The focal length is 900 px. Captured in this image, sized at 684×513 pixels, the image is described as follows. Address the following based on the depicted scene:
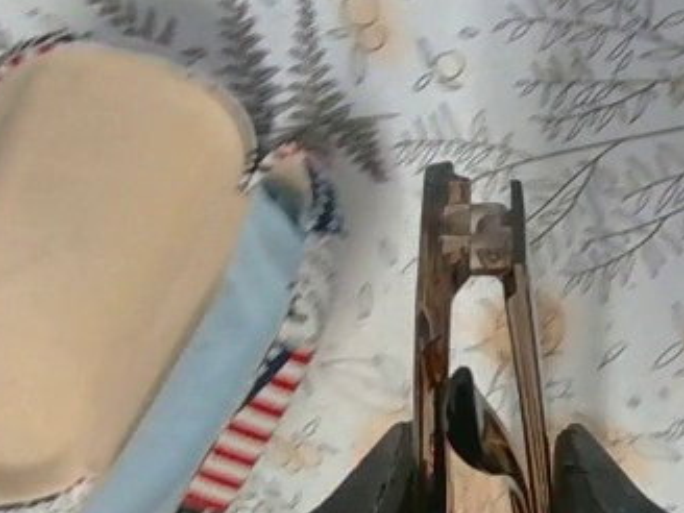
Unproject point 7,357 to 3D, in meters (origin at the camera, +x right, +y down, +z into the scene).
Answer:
(-0.089, 0.028, 0.260)

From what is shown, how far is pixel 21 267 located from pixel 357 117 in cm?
9.0

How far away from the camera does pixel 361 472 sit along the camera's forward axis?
11.6 centimetres

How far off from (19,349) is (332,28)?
0.124 metres

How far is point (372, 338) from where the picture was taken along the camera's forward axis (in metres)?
0.237

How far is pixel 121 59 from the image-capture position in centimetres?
20.3

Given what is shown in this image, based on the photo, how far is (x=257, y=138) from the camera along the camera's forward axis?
0.767ft

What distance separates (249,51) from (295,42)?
1.3 centimetres

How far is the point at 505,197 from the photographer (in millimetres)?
209

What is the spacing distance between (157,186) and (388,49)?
0.218 ft

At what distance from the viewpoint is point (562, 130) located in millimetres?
198

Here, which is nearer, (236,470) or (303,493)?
(236,470)

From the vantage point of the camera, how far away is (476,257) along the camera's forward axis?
131 millimetres

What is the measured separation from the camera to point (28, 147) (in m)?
0.210

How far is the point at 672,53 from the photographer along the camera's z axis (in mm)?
183

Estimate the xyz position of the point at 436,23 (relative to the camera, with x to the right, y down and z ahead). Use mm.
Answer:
(22, -52, 204)

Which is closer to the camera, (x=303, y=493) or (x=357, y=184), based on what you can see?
(x=357, y=184)

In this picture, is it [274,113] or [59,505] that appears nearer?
[274,113]

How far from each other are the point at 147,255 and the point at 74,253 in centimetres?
1.7

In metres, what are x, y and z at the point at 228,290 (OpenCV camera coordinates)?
(-0.027, 0.009, 0.233)

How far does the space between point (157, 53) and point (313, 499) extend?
0.421ft

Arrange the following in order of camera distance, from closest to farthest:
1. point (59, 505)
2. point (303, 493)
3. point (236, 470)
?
point (236, 470) < point (303, 493) < point (59, 505)

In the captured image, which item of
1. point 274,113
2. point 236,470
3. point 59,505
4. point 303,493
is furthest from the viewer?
point 59,505
